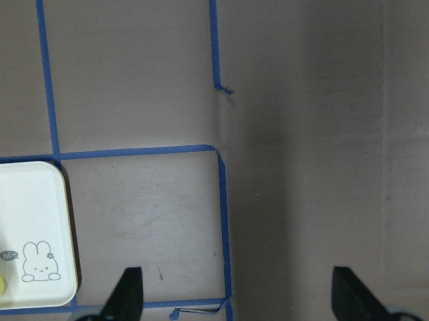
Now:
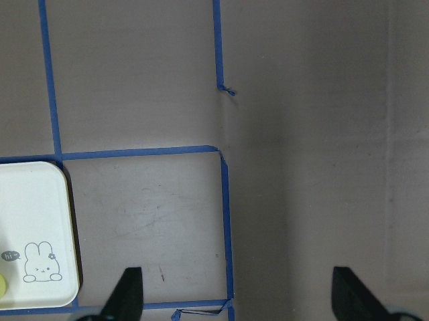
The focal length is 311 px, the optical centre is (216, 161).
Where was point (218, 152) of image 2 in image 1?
[215, 151]
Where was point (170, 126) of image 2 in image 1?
[167, 126]
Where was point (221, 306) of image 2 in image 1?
[219, 305]
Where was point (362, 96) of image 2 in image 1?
[359, 95]
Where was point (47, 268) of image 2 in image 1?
[46, 267]
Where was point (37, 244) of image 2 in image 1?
[36, 243]
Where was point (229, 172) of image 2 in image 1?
[226, 171]
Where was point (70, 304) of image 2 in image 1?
[69, 303]
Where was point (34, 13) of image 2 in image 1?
[32, 14]
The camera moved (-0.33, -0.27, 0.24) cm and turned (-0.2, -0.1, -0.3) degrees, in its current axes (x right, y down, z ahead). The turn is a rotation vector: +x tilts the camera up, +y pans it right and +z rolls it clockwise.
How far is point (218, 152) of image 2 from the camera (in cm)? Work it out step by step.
Same point in image 1: (215, 151)
Lens distortion: small
With the camera's turn undone = (215, 151) rotated by (0.2, 0.1, 0.3) degrees = (216, 150)
Disparity in x = 216 - 218 = -2 px, too small to triangulate
Depth by eye: about 45.1 cm
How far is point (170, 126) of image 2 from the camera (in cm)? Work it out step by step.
Same point in image 1: (167, 126)
Lens distortion: small
With the camera's turn undone = (167, 126) rotated by (0.2, 0.1, 0.3) degrees = (168, 125)
Disparity in x = 168 - 170 = -2 px, too small to triangulate
Depth by eye: about 44.7 cm
